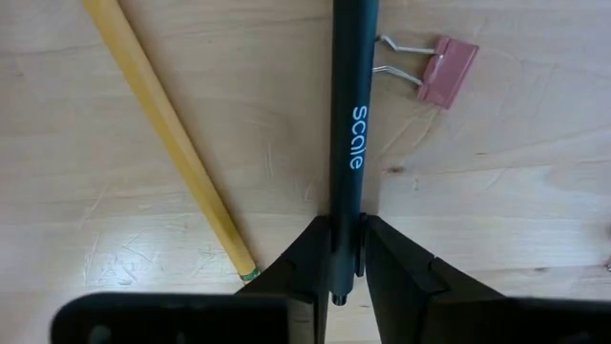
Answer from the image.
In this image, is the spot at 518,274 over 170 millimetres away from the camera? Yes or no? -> No.
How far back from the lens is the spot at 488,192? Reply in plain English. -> About 101 millimetres.
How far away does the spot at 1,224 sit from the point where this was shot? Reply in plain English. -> 119 millimetres, roughly.
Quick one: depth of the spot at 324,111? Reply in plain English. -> Roughly 88 millimetres.
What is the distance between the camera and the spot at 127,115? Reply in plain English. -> Maybe 91 millimetres.
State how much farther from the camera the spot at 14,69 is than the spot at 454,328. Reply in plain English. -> Estimated 40 millimetres.
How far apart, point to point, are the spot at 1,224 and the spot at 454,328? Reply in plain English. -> 159 millimetres
